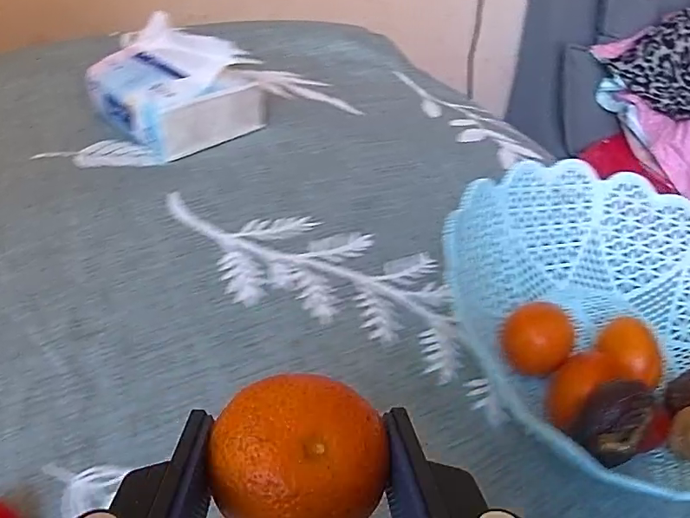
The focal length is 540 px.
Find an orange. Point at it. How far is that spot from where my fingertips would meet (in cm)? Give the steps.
Where the fingertips would meet: at (296, 427), depth ≈ 13.1 cm
Orange: at (296, 449), depth ≈ 9.8 cm
Ahead = object depth - fingertip depth = 9.8 - 13.1 = -3.3 cm
Right of the fingertips ≈ 0.0 cm
Down from the fingertips ≈ -0.4 cm
Distance = sqrt(ahead^2 + right^2 + down^2) = sqrt((-3.3)^2 + 0.0^2 + (-0.4)^2) = 3.3 cm
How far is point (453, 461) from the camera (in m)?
0.22
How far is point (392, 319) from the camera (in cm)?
27.8
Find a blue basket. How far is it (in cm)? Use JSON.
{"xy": [604, 249], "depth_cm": 29.8}
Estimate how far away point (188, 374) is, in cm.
24.3
